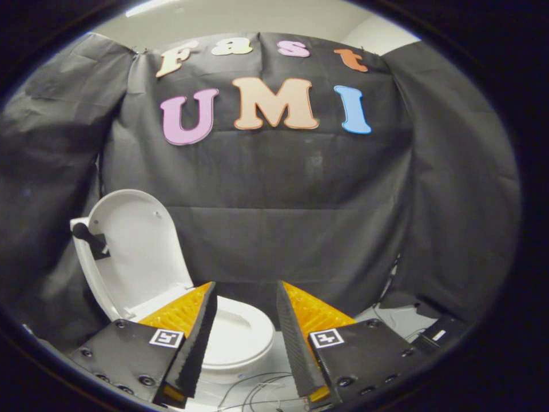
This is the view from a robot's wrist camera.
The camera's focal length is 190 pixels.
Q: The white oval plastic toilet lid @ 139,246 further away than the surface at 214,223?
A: no
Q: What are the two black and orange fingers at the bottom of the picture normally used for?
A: Gripping and holding objects
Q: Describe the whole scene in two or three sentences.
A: A fisheye view looks out over a pair of black and orange gripper fingers, each with a small black-and-white square marker near it. Beyond them is a white toilet with its lid up, and some cables lie nearby. Dark fabric hangs behind, with large pastel letters spelling "Fast UMI".
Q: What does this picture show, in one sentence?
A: A two-fingered gripper is in front of a white toilet with its lid raised, with a dark cloth backdrop behind it that has colourful letters on it.
